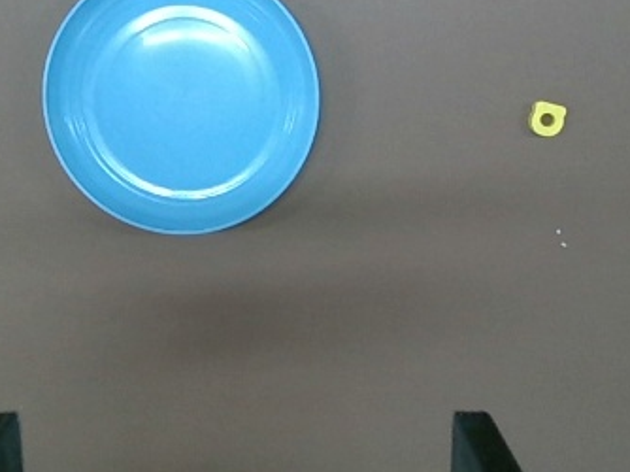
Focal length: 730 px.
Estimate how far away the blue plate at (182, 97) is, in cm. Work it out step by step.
True size ≈ 19.8 cm
Opposite edges: (42, 96), (319, 96)
Size in pixels = 319 - 42 = 277 px
Distance from the camera = focal length · true size / size in pixels = 730 · 19.8 / 277 = 52.2 cm
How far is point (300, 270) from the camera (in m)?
0.57
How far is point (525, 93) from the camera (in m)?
0.55
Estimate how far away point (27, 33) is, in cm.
53.8
